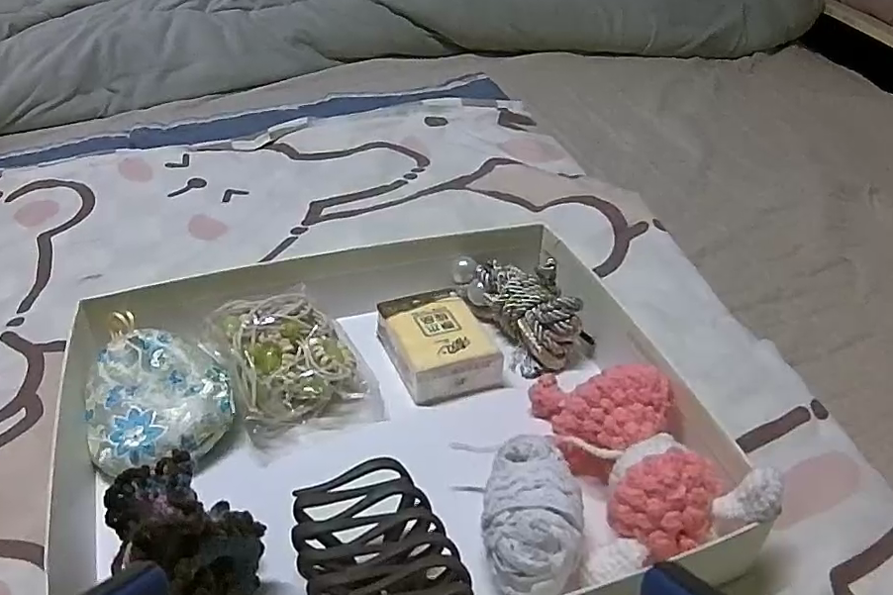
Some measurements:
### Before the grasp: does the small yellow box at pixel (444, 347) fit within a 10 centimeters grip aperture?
yep

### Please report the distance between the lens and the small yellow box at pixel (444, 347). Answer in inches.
16.5 inches

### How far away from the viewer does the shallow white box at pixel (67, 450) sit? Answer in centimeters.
35.0 centimeters

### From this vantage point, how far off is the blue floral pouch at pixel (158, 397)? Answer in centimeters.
38.5 centimeters

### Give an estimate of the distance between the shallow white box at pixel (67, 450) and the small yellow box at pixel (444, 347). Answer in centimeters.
21.5 centimeters

